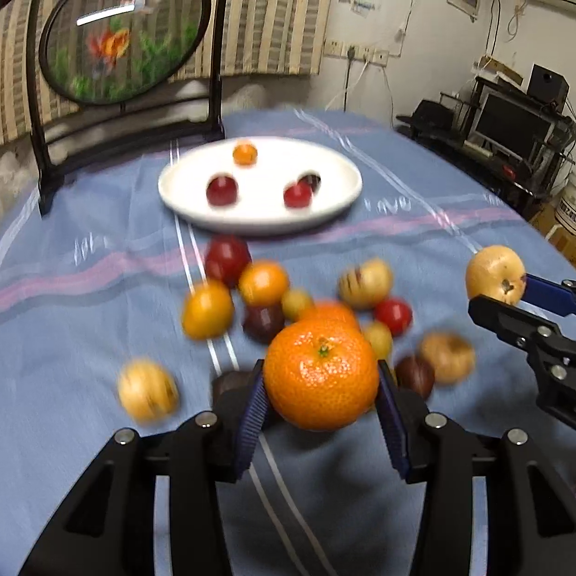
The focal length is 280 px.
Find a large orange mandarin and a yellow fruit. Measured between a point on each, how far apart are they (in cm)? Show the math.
Large orange mandarin: at (321, 374), depth ≈ 9.4 cm
Yellow fruit: at (149, 395), depth ≈ 13.4 cm
Offset in the image plane ≈ 10.3 cm
Depth offset = 13.4 - 9.4 = 4.0 cm
Total distance = sqrt(offset in the image plane^2 + depth offset^2) = sqrt(10.3^2 + 4.0^2) = 11.0 cm
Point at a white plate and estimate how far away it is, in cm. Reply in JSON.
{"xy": [251, 217], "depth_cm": 24.3}
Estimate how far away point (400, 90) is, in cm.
113.9
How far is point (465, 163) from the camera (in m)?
1.002
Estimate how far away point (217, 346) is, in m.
0.197
